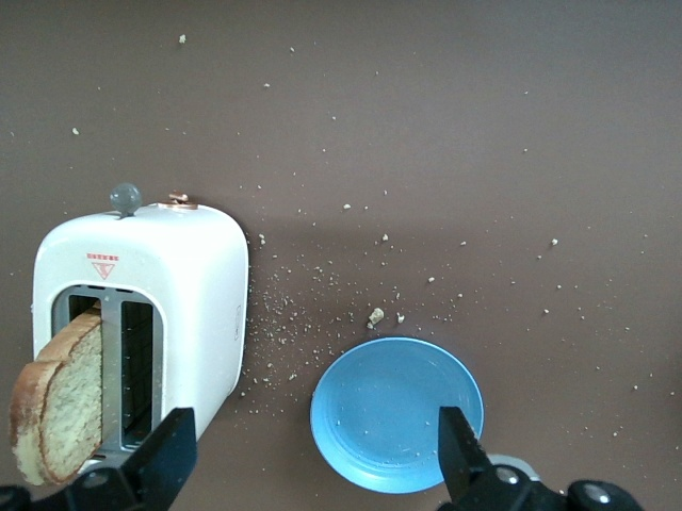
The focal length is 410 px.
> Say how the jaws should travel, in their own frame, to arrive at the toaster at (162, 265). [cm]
The TCP reaches the toaster at (162, 265) after a tool-frame translation of 12 cm to the left, 5 cm up and 14 cm forward.
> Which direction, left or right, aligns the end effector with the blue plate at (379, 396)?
I'd say right.
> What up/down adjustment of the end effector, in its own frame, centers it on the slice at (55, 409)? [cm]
In the end effector's frame, the vertical correction needed to align with the slice at (55, 409) is 5 cm down.
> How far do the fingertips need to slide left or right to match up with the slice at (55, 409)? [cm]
Estimate: 18 cm to the left.
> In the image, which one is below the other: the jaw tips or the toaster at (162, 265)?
In the image, the jaw tips are below the toaster at (162, 265).
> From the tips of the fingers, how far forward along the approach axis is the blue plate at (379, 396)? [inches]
Around 12 in to go.
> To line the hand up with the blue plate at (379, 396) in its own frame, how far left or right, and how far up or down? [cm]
Shift 5 cm to the right and 13 cm down.
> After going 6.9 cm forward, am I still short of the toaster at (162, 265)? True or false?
True
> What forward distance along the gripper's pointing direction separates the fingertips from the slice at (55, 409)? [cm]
It's 10 cm.
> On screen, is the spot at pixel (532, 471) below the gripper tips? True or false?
True.
